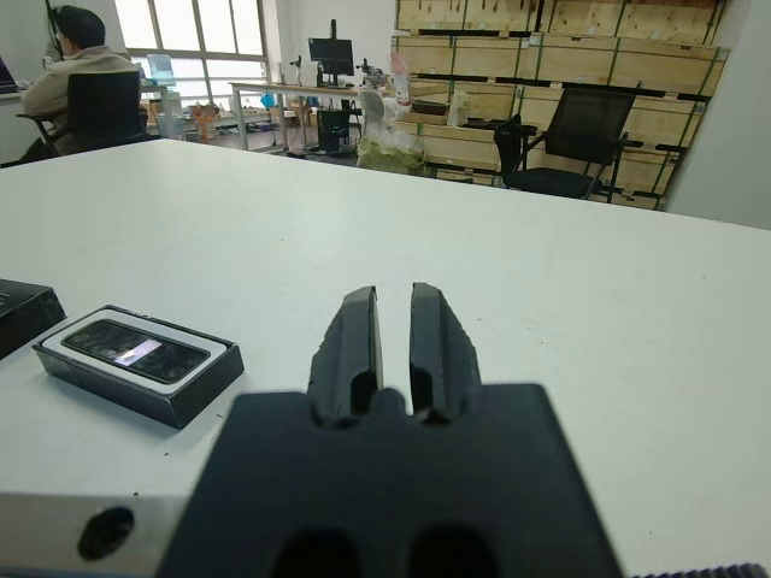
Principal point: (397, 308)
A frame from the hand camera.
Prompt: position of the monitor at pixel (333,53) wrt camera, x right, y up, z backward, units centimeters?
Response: (-57.6, 227.1, -316.4)

